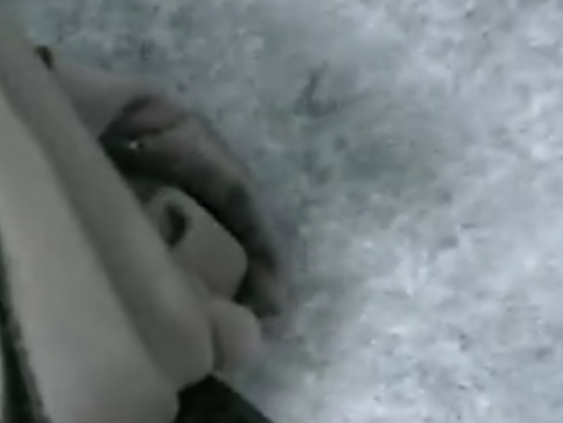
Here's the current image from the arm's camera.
[request] How far away from the viewer does point (531,225) sit?
A) 3.7 inches
B) 5.3 inches
[reply] B) 5.3 inches
[request] From where this photo was taken, how far away is point (373,57)?
A) 7.5 inches
B) 5.1 inches
C) 3.5 inches
[reply] B) 5.1 inches
[request] Would you say point (464,256) sits under 3.8 inches away from the camera?
A) No
B) Yes
[reply] A) No
[request] Next, the distance between point (446,227) and point (531,225).
[reply] 0.4 inches.
[request] camera to point (499,365) distance pls
A) 3.4 inches
B) 1.3 inches
C) 2.1 inches
D) 5.6 inches
[reply] D) 5.6 inches
[request] What's the distance from my viewpoint to point (223,57)?
A) 3.3 inches
B) 5.2 inches
C) 8.1 inches
D) 12.6 inches
[reply] B) 5.2 inches
[request] Distance from point (464,256) to point (373,57)?
A) 1.9 inches
B) 2.8 inches
C) 4.3 inches
D) 1.2 inches
[reply] D) 1.2 inches
[request] For this image, determine the depth of point (276,27).
A) 5.1 inches
B) 10.9 inches
C) 2.4 inches
[reply] A) 5.1 inches
